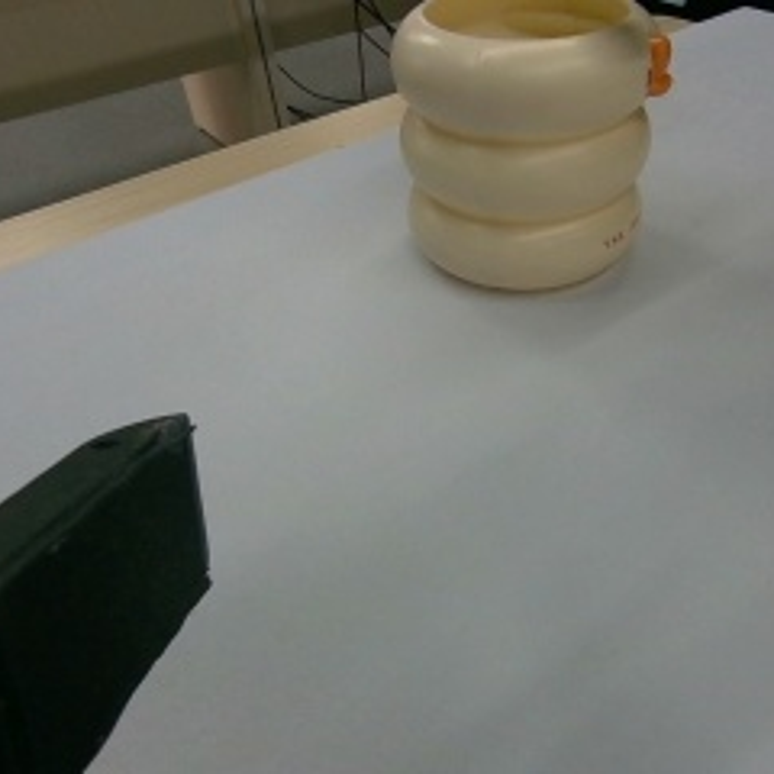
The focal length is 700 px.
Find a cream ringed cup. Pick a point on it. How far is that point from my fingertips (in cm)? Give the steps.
Where the fingertips would meet: at (546, 433), depth ≈ 11.4 cm
Cream ringed cup: at (524, 146), depth ≈ 25.3 cm
Ahead = object depth - fingertip depth = 25.3 - 11.4 = 13.9 cm
Right of the fingertips ≈ 0.4 cm
Down from the fingertips ≈ -9.5 cm
Distance = √(ahead² + right² + down²) = √(13.9² + 0.4² + (-9.5)²) = 16.8 cm
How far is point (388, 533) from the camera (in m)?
0.213
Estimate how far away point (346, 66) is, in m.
1.786
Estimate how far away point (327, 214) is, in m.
0.351
